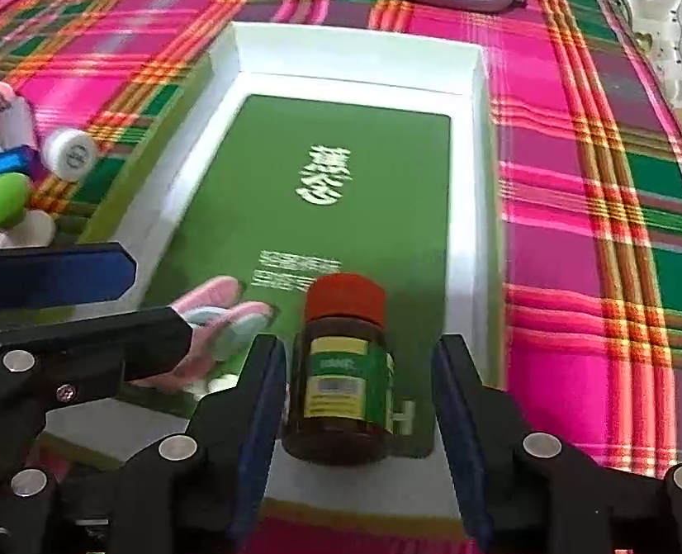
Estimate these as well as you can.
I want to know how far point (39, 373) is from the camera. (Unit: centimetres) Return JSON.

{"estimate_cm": 9.1}

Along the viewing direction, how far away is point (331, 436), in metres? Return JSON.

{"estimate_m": 0.136}

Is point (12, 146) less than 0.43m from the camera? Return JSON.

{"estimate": true}

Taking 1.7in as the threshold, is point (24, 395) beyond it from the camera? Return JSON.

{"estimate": true}

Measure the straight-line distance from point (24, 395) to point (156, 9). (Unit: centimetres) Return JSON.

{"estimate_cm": 39.7}

